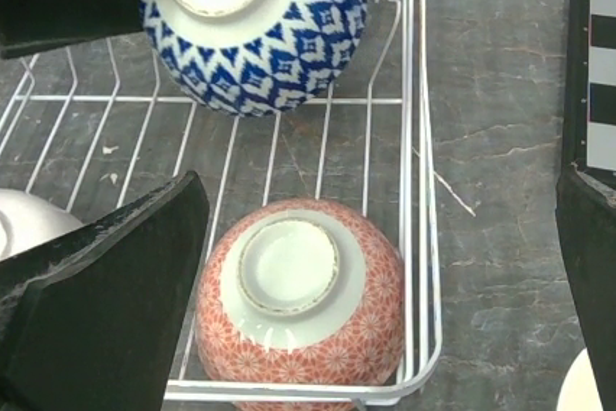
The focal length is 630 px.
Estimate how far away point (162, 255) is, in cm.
11.9
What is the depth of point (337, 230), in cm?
30.9
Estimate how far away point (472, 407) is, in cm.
32.5
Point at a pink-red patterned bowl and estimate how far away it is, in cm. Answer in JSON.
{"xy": [301, 275], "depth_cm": 28.8}
